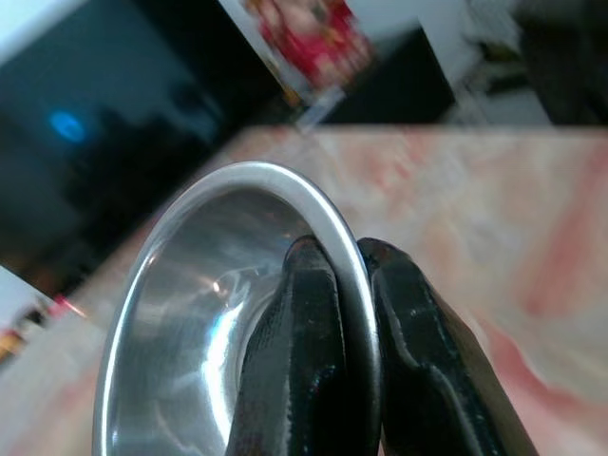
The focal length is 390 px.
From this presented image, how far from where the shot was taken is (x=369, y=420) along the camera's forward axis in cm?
6.4

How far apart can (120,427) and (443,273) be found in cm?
19.2

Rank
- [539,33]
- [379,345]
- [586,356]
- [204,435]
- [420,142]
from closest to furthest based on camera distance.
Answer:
[379,345] < [204,435] < [586,356] < [420,142] < [539,33]

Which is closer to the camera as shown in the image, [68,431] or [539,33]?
[68,431]

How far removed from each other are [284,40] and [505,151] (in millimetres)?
1185

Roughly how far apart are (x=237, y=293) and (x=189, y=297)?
0.059ft

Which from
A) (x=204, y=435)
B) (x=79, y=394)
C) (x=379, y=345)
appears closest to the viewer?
(x=379, y=345)

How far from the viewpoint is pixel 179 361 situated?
5.43 inches

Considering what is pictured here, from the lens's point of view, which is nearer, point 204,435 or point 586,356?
point 204,435

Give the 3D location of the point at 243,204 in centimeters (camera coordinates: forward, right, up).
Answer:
(11.9, -1.8, 0.7)

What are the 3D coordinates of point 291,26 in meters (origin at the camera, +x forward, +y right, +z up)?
(1.255, -0.036, 0.659)

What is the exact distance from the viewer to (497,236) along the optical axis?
0.235 metres

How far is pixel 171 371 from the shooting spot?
0.136 meters

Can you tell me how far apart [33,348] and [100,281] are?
17.9cm

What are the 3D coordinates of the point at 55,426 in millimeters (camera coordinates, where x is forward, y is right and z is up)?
(437, -281, -228)

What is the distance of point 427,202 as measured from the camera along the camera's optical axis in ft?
0.983

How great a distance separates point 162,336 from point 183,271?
0.025m

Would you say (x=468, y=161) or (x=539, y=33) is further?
(x=539, y=33)

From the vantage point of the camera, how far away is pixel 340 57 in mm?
1297

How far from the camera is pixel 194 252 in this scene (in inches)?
5.43

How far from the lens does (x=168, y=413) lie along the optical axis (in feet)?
0.418

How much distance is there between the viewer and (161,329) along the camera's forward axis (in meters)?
0.140

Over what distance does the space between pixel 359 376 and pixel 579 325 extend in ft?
0.519
